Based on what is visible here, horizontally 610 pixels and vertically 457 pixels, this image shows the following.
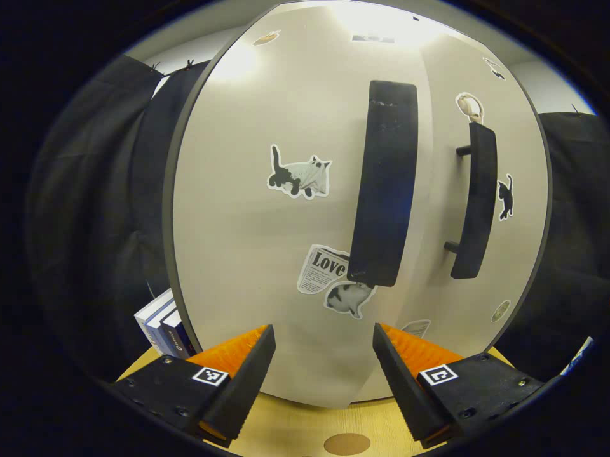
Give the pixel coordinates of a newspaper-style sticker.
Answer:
(322, 270)

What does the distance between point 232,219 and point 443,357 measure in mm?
177

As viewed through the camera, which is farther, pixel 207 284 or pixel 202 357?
pixel 207 284

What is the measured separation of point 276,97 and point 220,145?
0.062 meters

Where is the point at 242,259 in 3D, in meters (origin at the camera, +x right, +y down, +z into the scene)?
(-0.053, 0.029, 0.162)

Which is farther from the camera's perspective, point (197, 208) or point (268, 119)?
point (197, 208)

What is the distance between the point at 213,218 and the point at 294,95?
0.130 meters

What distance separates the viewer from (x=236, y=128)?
0.458 feet

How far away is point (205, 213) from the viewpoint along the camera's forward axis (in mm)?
158

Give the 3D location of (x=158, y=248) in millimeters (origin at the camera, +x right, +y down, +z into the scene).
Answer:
(-777, 112, 864)

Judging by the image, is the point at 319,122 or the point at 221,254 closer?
the point at 319,122

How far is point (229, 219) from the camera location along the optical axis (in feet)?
0.512

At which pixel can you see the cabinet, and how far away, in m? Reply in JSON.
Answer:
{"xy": [276, 254], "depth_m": 0.157}

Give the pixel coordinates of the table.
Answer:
(302, 425)

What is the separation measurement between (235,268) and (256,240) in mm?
37

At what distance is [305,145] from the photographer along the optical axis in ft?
0.448

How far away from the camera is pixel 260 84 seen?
0.425 ft

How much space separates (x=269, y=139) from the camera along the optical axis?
0.139 metres

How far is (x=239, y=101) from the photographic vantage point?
134 millimetres

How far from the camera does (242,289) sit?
0.553 feet
